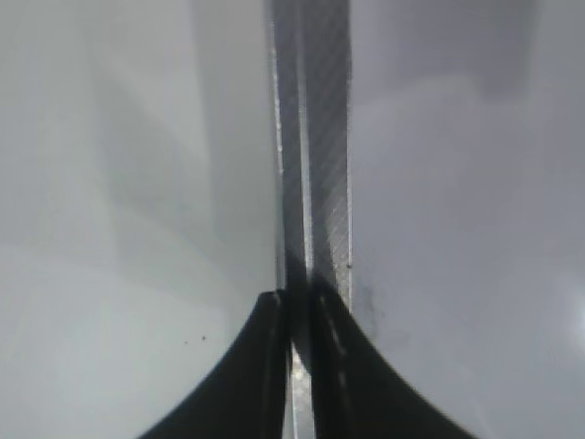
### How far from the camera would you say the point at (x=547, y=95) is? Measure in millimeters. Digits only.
104

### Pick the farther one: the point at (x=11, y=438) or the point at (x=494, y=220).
point at (x=11, y=438)

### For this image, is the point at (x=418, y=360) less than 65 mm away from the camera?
No

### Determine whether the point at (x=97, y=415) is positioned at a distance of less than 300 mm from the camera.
Yes

